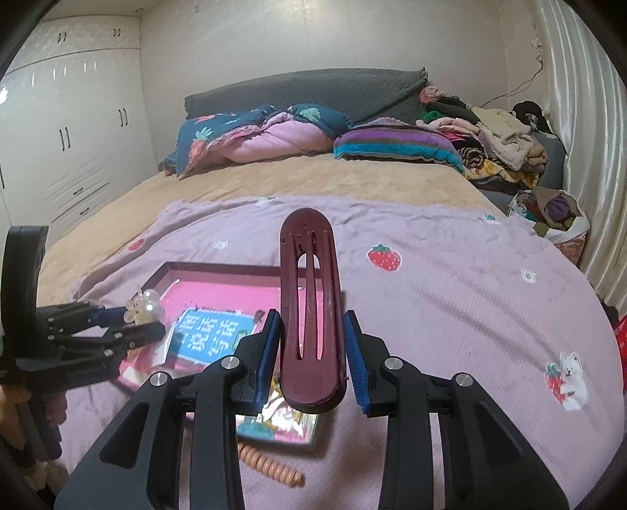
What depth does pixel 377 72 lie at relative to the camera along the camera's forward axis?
4.882ft

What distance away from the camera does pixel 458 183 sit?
2.362ft

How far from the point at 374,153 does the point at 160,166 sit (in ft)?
7.550

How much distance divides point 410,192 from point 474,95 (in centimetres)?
174.7

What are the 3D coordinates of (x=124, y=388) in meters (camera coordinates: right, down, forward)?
(-0.231, 0.162, 0.194)

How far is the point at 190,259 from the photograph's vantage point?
1.395ft

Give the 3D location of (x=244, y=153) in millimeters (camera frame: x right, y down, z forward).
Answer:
(-346, -540, 1131)

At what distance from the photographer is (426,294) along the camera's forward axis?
0.304 meters

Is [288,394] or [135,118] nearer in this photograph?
[288,394]

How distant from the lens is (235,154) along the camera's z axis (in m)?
1.139

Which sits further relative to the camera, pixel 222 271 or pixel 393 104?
pixel 393 104

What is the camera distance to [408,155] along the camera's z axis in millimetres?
949

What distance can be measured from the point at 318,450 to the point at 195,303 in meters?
0.271

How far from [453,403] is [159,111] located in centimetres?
306.0

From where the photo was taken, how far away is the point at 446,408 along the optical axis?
0.197 ft

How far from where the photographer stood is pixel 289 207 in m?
0.576

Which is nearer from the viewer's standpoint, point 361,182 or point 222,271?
point 222,271

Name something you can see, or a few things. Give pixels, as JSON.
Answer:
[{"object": "rigid maroon barrette", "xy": [310, 314]}]
